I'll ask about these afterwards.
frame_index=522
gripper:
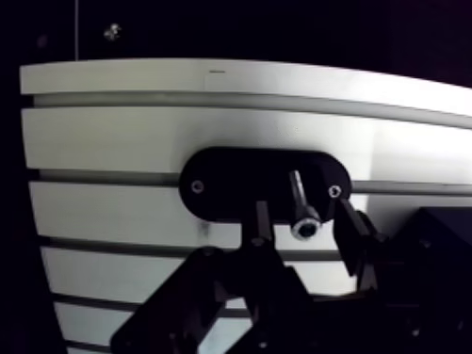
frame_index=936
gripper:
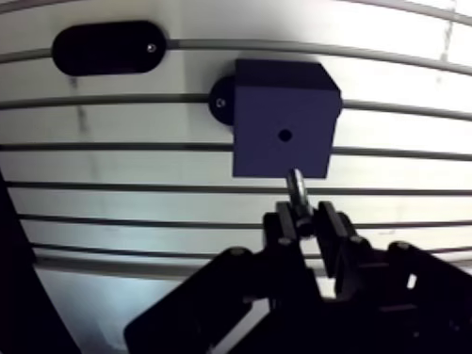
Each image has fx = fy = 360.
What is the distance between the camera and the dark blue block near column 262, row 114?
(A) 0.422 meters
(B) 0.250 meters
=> B
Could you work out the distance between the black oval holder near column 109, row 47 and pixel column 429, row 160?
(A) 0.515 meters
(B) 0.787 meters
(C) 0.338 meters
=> C
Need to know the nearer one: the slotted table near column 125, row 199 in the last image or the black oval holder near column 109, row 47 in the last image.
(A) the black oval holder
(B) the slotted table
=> A
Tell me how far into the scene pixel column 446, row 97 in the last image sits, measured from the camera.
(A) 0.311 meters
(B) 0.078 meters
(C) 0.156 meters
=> A
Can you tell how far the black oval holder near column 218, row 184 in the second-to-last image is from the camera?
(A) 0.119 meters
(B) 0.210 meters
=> B
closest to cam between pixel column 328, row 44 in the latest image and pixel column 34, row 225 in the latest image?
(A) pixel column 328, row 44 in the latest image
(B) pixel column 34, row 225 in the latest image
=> A
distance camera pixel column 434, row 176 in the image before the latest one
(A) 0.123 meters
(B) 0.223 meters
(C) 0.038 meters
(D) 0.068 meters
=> B
